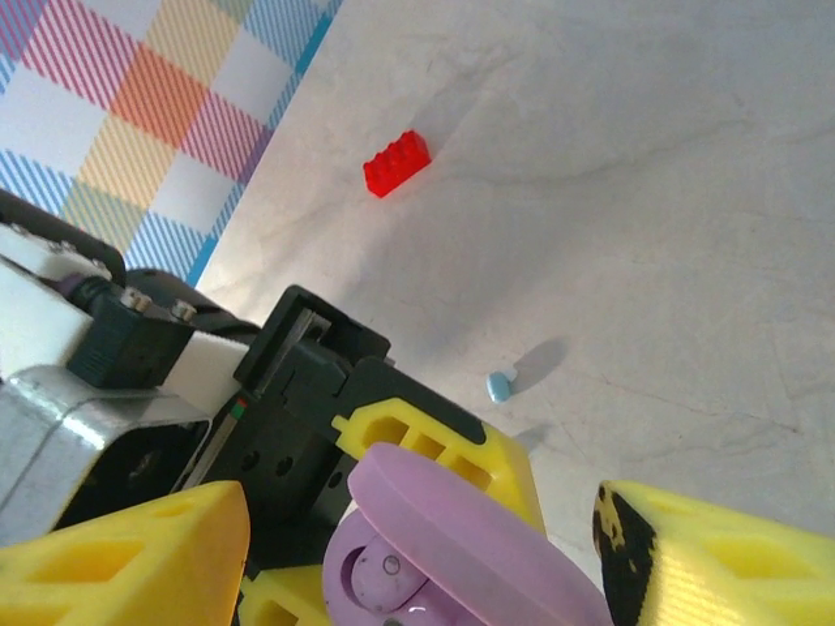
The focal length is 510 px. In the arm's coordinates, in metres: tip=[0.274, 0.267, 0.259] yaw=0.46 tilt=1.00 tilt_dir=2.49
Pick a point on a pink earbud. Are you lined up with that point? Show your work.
Pink earbud: pixel (384, 579)
Going straight down, the gripper lands at: (419, 508)
Offset right in the image ≈ -0.026 m
Offset up in the image ≈ -0.014 m
Image right, in the arm's axes = (cos(yaw), sin(yaw)) = (cos(0.46), sin(0.46)) = (0.896, 0.444)
Image up, in the arm's axes = (-sin(yaw), cos(yaw)) = (-0.444, 0.896)
Move = offset right × image right + offset up × image up = -0.026 × (0.896, 0.444) + (-0.014) × (-0.444, 0.896) = (-0.017, -0.024) m
New position = tip + move = (0.274, 0.267) + (-0.017, -0.024) = (0.257, 0.243) m
Distance to move = √((-0.017)² + (-0.024)²) = 0.029 m
Lined up (within 0.02 m)? 0.029 ≥ 0.02, so no
